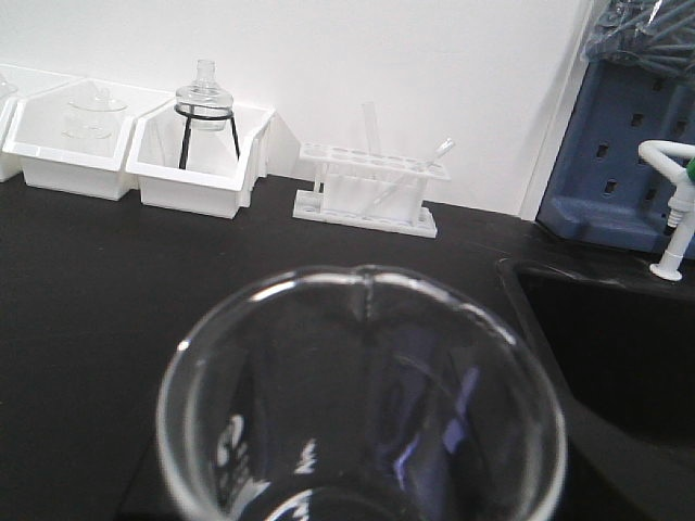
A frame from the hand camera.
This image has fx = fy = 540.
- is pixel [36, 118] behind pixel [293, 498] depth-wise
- yep
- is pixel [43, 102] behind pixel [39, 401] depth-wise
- yep
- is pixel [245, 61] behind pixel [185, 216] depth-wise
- yep
